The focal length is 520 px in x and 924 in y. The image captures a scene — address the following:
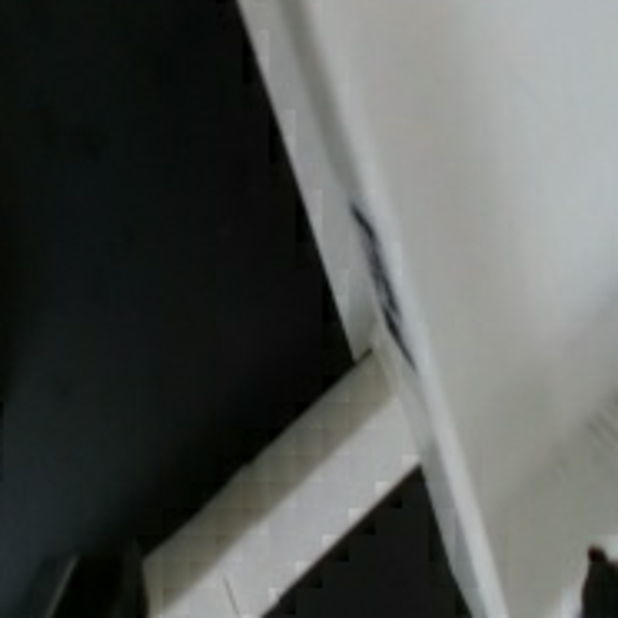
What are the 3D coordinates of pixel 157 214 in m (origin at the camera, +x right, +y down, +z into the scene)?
(-0.058, -0.020, 0.204)

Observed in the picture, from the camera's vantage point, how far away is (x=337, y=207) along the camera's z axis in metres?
0.218

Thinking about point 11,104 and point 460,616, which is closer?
point 11,104

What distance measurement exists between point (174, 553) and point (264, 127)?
10.4 cm

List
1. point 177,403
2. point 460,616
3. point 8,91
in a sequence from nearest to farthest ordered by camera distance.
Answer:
point 8,91
point 177,403
point 460,616

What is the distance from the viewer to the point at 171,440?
0.219m

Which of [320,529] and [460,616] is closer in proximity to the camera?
[320,529]

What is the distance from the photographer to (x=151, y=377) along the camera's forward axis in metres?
0.213

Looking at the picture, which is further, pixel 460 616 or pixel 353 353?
pixel 460 616

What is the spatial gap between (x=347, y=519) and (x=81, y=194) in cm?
12.2

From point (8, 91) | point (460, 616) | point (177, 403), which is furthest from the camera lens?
point (460, 616)

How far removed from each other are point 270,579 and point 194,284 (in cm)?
7.2

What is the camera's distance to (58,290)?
20.1cm

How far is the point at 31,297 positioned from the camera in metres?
0.199

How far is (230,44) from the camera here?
200 millimetres

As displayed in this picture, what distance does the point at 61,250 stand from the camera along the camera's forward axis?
7.82 inches

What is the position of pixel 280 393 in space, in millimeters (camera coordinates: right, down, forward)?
(-12, 21, 226)

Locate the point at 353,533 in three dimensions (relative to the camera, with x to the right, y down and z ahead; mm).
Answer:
(21, 59, 243)

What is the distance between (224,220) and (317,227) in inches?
1.49

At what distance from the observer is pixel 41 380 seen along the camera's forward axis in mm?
204

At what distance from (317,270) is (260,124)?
4.1 centimetres

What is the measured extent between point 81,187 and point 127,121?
0.86 inches

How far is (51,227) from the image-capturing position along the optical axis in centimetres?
19.7
